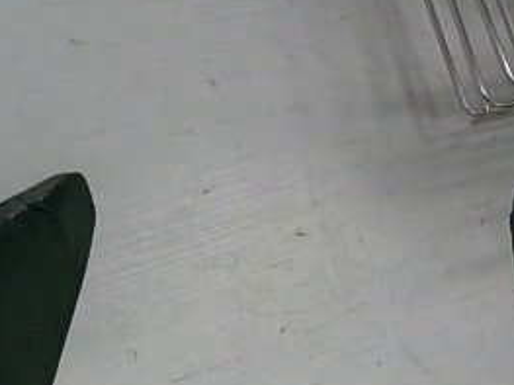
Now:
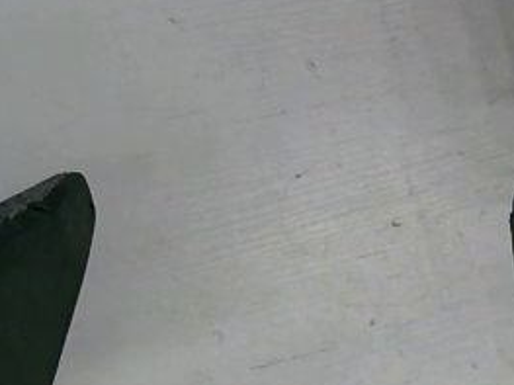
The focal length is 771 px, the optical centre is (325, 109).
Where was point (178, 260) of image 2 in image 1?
[89, 280]
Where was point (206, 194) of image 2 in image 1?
[114, 213]
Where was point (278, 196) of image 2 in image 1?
[187, 212]
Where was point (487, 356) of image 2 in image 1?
[390, 354]
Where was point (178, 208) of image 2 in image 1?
hidden
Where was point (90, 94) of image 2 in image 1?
out of view
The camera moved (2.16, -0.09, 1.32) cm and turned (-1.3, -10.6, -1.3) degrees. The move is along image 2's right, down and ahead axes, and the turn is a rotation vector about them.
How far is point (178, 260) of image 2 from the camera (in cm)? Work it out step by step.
In image 1: (89, 280)
Lens distortion: small
Without the rotation = (89, 280) rotated by (1.3, 10.6, 1.3) degrees = (236, 252)
Shift in x = 236 − 178 = 58 px
Pixels from centre = 236 − 325 = -89 px
Depth = (focal length × move right − pixels from centre × move ahead) ÷ shift = (771 × 2.16 − (-89) × 1.32) ÷ 58 = (1665.36 − (-117.48)) ÷ 58 = 1782.84 ÷ 58 = 30.7 cm
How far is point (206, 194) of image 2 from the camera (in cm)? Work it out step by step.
In image 1: (114, 213)
Lens distortion: small
Without the rotation = (114, 213) rotated by (1.3, 10.6, 1.3) degrees = (260, 189)
Shift in x = 260 − 206 = 54 px
Pixels from centre = 260 − 325 = -65 px
Depth = (focal length × move right − pixels from centre × move ahead) ÷ shift = (771 × 2.16 − (-65) × 1.32) ÷ 54 = (1665.36 − (-85.8)) ÷ 54 = 1751.16 ÷ 54 = 32.4 cm
